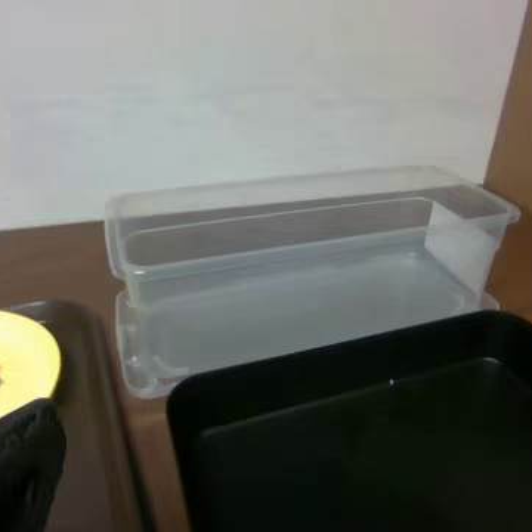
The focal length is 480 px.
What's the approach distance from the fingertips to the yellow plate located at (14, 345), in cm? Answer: About 23.5 cm, forward only.
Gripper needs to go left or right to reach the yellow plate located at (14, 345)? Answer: left
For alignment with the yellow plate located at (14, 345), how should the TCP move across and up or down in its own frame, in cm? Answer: Move 21.5 cm left and 13.9 cm down.
